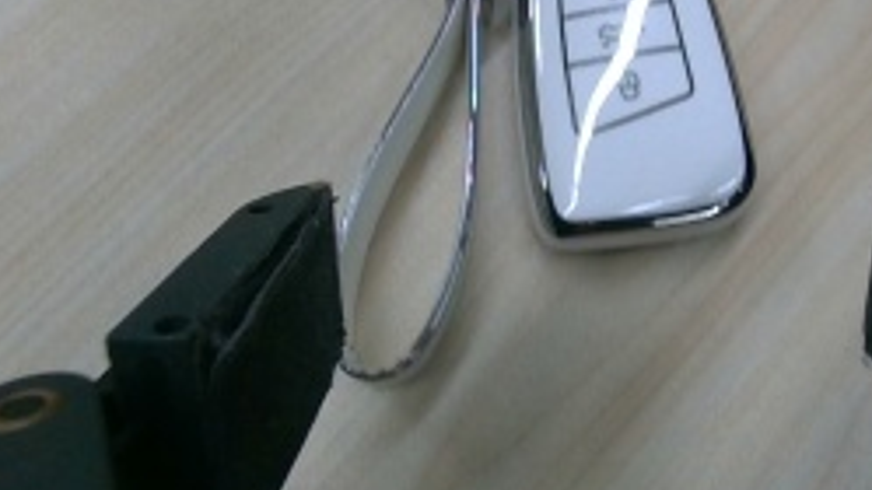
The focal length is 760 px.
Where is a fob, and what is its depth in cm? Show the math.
Position in the image: (632, 106)
Endpoints: (522, 103), (728, 59)
Apparent span = √((728 - 522)² + (103 - 59)²) = 211 px
Physical span ≈ 3.8 cm
Distance from the camera = focal length · physical span / apparent span = 760 · 3.8 / 211 = 13.7 cm
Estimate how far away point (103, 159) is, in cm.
14.3
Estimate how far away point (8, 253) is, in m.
0.136
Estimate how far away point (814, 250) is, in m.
0.145
